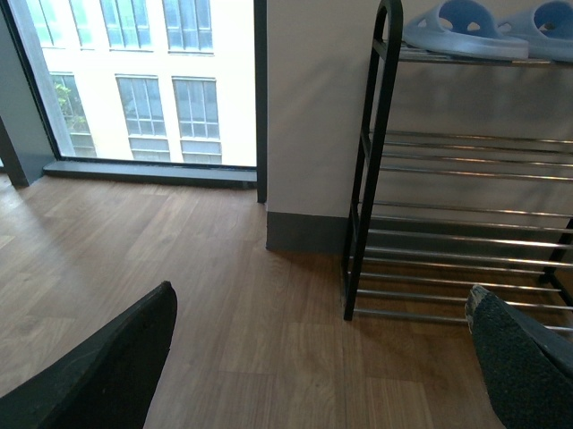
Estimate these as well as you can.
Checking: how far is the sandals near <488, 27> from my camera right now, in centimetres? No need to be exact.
I'd say 47 centimetres.
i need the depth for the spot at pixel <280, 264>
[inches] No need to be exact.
35 inches from the camera.
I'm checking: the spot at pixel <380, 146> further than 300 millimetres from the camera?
Yes.
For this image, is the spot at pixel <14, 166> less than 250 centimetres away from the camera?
Yes.
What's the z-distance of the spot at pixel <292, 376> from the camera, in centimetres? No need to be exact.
64 centimetres, roughly.
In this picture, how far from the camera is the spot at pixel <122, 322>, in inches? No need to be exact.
About 3 inches from the camera.
